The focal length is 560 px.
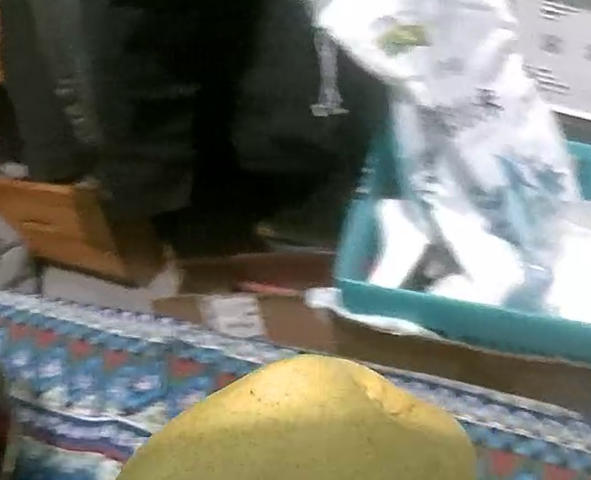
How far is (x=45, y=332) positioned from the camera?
0.423m

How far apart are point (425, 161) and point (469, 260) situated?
98mm

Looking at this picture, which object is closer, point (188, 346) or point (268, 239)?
point (188, 346)

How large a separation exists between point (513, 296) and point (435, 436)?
43.1 cm

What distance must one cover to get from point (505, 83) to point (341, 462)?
0.543 m

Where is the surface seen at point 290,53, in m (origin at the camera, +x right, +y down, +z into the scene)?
(-0.004, -0.199, 0.573)

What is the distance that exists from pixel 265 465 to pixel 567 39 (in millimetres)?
637

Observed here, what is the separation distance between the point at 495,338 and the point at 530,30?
365 mm

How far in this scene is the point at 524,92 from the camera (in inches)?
21.20

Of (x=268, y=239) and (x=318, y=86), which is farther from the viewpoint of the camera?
(x=268, y=239)

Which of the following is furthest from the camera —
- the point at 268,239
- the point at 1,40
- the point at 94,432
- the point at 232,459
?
the point at 268,239

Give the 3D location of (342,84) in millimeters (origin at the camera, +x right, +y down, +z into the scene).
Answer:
(42, -142, 493)

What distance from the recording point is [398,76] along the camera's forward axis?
45.0 centimetres

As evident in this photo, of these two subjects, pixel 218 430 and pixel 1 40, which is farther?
pixel 1 40

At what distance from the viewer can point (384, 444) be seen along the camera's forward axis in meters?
0.074

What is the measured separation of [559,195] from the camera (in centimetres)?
52.3

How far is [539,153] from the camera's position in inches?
21.40

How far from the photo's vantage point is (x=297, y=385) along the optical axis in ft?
0.268

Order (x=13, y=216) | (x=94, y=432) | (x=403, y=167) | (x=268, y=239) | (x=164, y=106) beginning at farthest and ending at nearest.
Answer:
(x=13, y=216) → (x=268, y=239) → (x=164, y=106) → (x=403, y=167) → (x=94, y=432)

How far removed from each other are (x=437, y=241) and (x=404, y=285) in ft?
0.180

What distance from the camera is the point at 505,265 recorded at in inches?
19.17

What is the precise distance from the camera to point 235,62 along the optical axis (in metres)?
0.601

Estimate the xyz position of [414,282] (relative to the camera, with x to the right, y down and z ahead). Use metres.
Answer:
(0.111, 0.037, 0.520)
